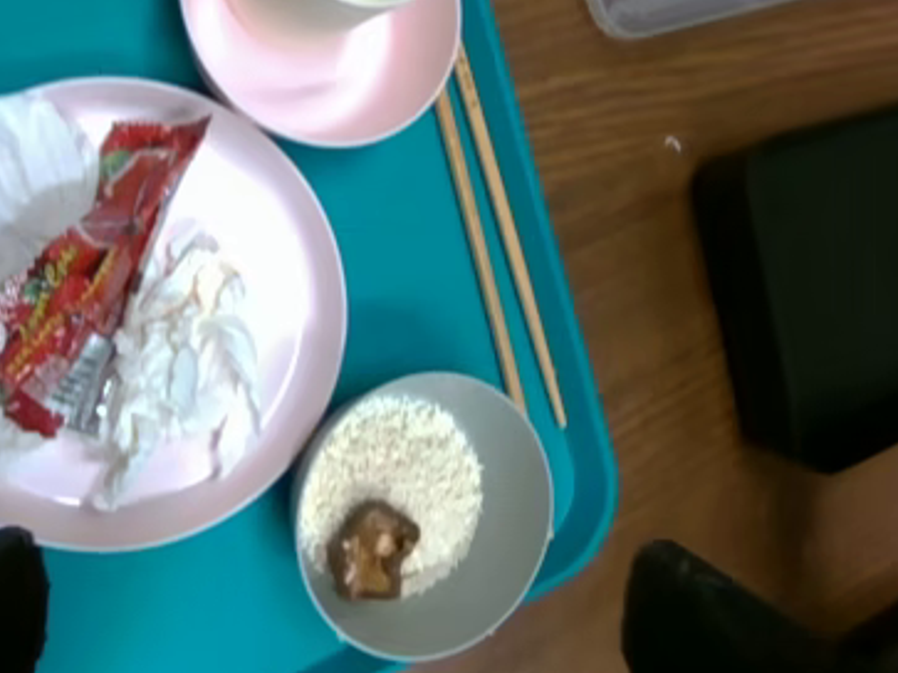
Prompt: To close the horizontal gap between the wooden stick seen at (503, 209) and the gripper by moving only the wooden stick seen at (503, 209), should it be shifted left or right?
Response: Left.

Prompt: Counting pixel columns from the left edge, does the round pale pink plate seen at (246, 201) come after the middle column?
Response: No.

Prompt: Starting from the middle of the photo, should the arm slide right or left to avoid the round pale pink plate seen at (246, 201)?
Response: Right.

